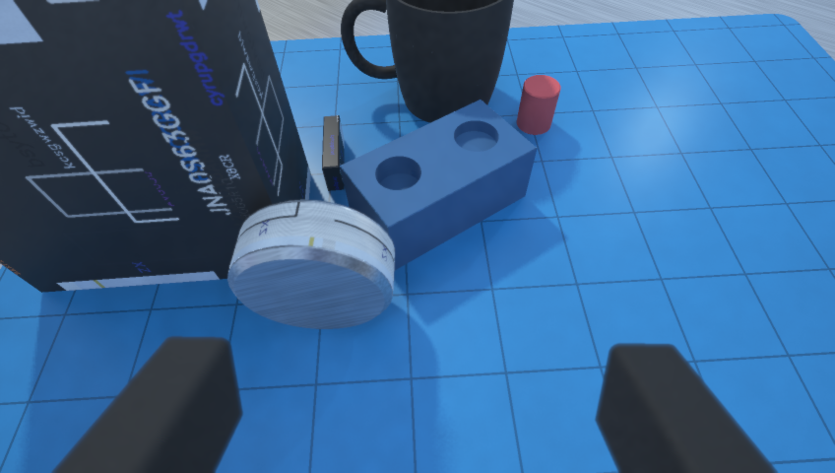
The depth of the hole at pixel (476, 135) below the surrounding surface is 0.4 inches.
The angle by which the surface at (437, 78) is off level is 86 deg.
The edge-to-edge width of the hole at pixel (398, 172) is 1.1 inches.
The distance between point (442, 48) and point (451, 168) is 3.5 inches.
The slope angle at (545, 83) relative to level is 0 deg.
